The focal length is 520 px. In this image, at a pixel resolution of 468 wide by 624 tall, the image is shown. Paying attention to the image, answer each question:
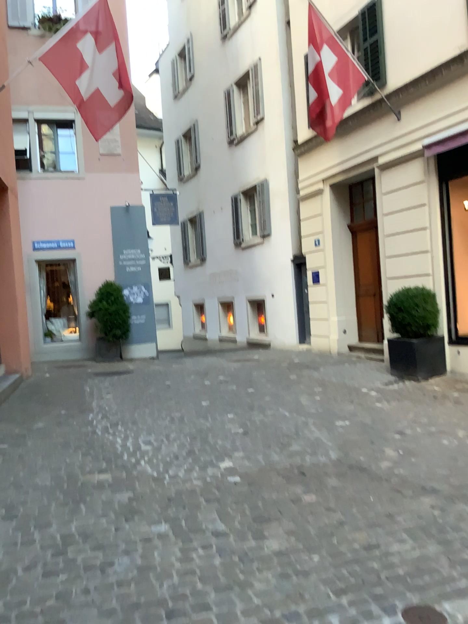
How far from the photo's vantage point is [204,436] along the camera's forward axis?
4.99 metres

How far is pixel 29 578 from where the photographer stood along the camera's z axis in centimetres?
245

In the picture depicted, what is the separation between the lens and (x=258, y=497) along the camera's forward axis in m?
3.49

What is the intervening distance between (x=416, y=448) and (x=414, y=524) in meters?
1.57

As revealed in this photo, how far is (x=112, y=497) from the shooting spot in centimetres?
346

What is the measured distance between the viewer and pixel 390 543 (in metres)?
2.84

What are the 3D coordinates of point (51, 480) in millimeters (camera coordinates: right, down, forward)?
(-1324, 1275, 3787)

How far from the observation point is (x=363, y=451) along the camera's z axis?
177 inches

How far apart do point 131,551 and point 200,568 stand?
0.41 meters

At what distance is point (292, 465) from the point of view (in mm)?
4145

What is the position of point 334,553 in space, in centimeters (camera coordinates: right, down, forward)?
(53, 130, 272)

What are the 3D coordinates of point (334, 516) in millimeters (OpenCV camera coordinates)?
(618, 1295, 3182)

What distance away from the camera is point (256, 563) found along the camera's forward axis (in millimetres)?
2602

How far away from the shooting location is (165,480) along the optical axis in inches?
149
